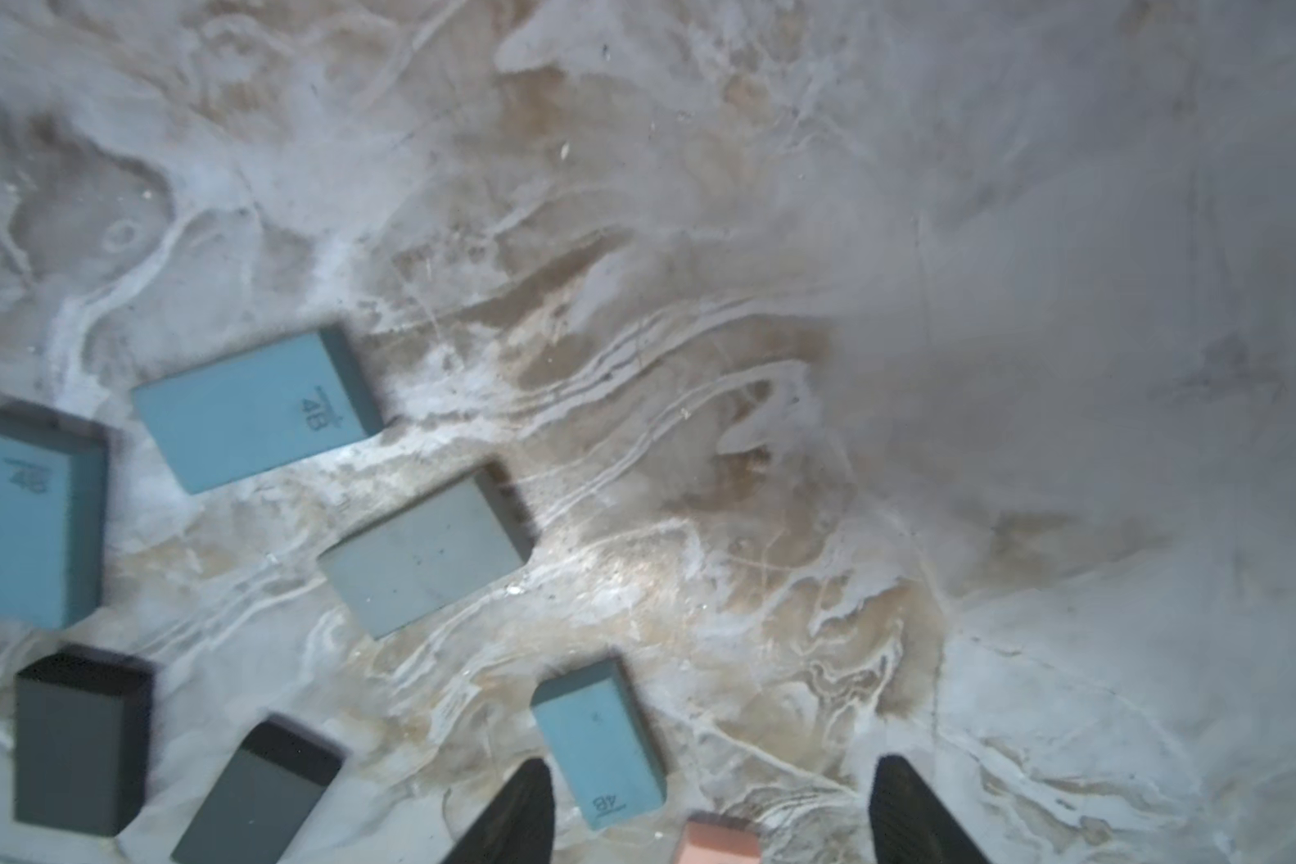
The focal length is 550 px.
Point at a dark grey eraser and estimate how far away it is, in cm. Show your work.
Position in the image: (271, 785)
Endpoints: (217, 781), (295, 833)
Apparent size = √((295 - 217)² + (833 - 781)²) = 94 px
Real size ≈ 2.4 cm
Depth = focal length · real size / apparent size = 550 · 2.4 / 94 = 14.0 cm
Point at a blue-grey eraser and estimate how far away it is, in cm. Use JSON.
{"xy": [249, 413], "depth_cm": 12.5}
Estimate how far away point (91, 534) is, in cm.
13.5
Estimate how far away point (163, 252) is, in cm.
12.3
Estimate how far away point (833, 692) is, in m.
0.17
